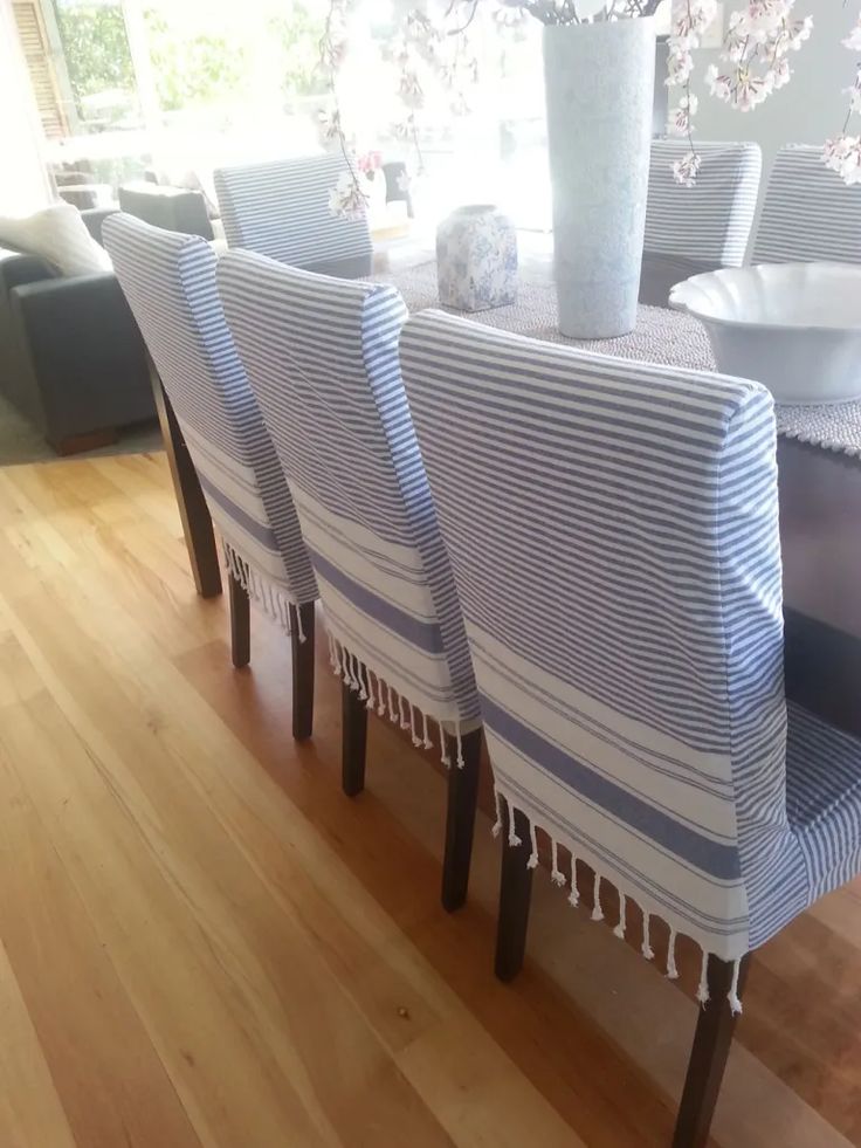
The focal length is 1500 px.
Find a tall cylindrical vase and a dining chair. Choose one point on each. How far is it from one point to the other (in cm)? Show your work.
Tall cylindrical vase: pixel (598, 167), depth ≈ 200.3 cm
Dining chair: pixel (363, 514), depth ≈ 187.1 cm
Difference across the image ≈ 56.1 cm
Depth difference = 200.3 − 187.1 = 13.2 cm
Total distance = √(difference across the image² + depth difference²) = √(56.1² + 13.2²) = 57.6 cm
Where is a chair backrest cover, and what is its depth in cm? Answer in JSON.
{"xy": [621, 611], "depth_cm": 145.6}
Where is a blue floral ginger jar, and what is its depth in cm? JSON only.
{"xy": [476, 259], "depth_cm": 228.0}
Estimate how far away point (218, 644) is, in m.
2.893
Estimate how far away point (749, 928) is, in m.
1.577
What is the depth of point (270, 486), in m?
2.242
